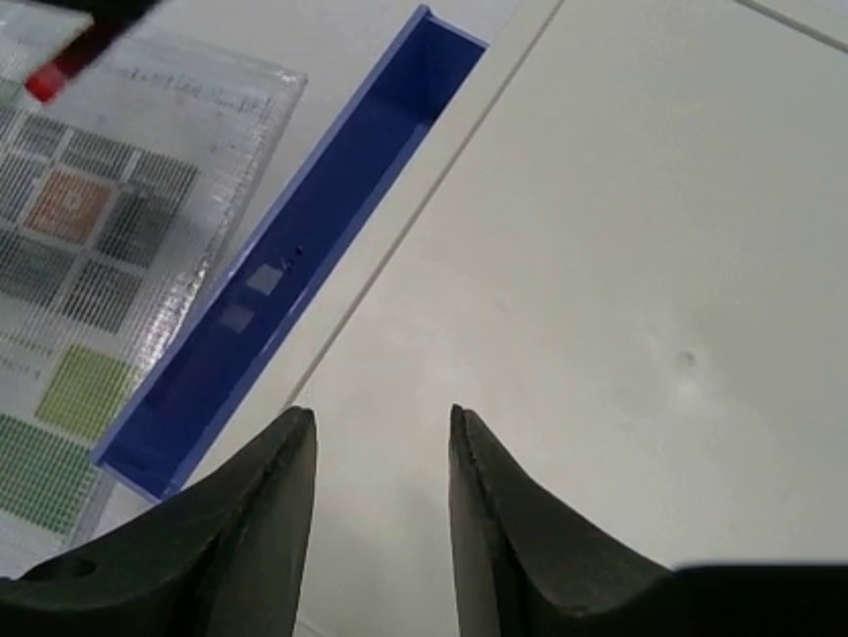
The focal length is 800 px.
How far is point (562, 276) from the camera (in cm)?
20.4
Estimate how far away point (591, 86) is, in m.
0.220
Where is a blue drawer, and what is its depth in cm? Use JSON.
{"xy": [163, 431], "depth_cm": 30.6}
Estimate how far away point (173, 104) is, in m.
0.405
